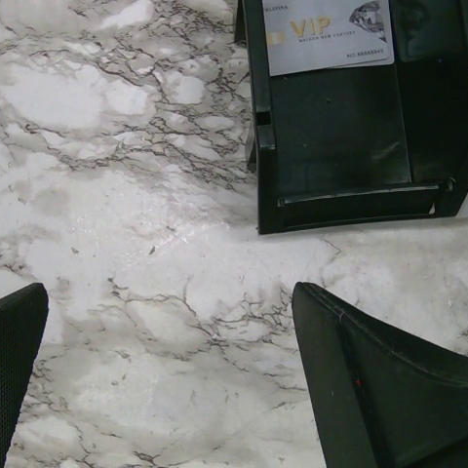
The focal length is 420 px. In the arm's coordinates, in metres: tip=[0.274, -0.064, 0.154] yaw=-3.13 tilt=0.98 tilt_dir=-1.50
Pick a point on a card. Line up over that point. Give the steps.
Card: at (325, 33)
Where the gripper would land: (194, 287)
Gap right in the image ≈ 0.092 m
Gap up in the image ≈ 0.175 m
Image right, in the arm's axes = (cos(yaw), sin(yaw)) = (cos(-3.13), sin(-3.13)) = (-1.000, -0.012)
Image up, in the arm's axes = (-sin(yaw), cos(yaw)) = (0.012, -1.000)
Move = gap right · image right + gap up · image up = 0.092 · (-1.000, -0.012) + 0.175 · (0.012, -1.000) = (-0.090, -0.176) m
New position = tip + move = (0.274, -0.064) + (-0.090, -0.176) = (0.184, -0.240) m
Distance to move = √((-0.090)² + (-0.176)²) = 0.198 m
Lined up to begin with (within 0.02 m)? 0.198 ≥ 0.02, so no
